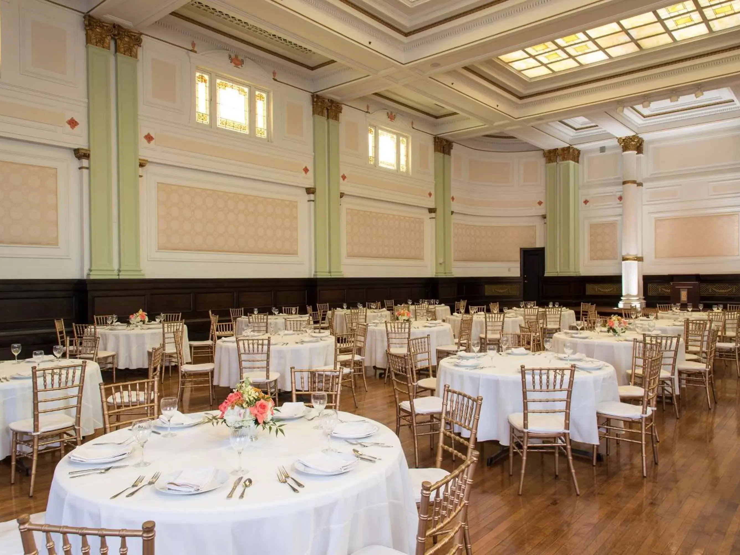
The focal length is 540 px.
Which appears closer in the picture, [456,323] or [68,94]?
[68,94]

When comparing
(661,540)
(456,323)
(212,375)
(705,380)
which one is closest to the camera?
(661,540)

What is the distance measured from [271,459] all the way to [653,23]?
38.1 ft

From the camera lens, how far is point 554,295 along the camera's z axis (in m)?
18.6

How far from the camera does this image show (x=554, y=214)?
60.3 ft

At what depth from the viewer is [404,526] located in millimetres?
2516

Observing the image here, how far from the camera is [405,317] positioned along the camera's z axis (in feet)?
29.6

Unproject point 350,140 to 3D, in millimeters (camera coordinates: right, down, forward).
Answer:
(-509, -3671, 14327)

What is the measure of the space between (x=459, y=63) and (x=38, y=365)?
927 centimetres

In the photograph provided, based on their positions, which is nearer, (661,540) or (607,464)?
(661,540)

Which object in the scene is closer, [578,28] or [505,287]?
[578,28]

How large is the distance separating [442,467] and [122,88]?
29.2 ft

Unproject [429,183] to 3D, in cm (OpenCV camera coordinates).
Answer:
(188, -295, 1678)

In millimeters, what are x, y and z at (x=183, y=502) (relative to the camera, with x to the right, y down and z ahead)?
(-722, 872, 2088)

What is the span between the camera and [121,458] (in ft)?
8.26

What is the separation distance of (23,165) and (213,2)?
164 inches

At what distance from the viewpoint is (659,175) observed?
16948 millimetres

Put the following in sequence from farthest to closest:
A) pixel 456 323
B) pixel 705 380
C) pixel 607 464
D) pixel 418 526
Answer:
pixel 456 323
pixel 705 380
pixel 607 464
pixel 418 526

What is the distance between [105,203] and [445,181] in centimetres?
1050

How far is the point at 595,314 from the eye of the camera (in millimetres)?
12296

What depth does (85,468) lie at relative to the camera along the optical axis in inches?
96.1

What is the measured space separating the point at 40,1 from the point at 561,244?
1564cm

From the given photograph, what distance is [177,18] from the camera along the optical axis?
416 inches
